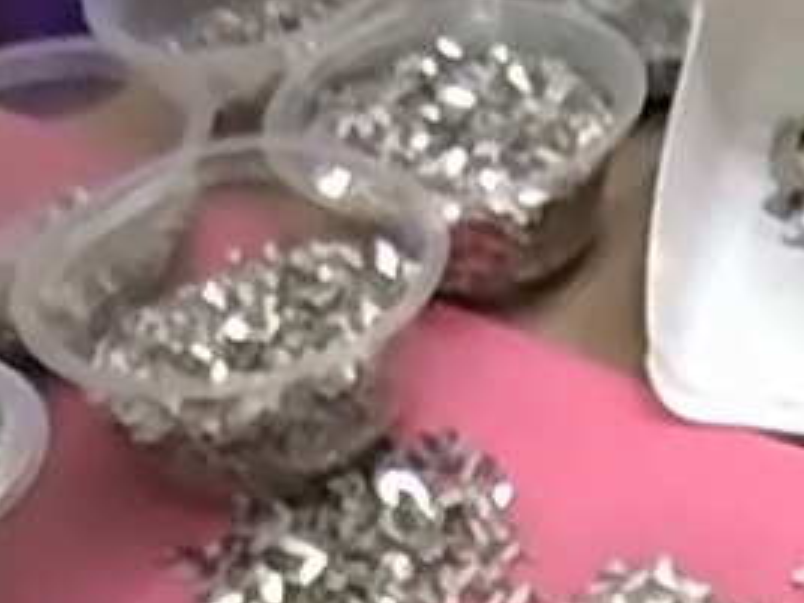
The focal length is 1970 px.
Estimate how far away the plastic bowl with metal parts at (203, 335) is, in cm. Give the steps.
Edges: (9, 299), (435, 296)
Physical size ≈ 12.5 cm
Apparent size = sqrt((435 - 9)^2 + (299 - 296)^2) = 426 px
Distance = focal length * physical size / apparent size = 1970 * 12.5 / 426 = 57.8 cm
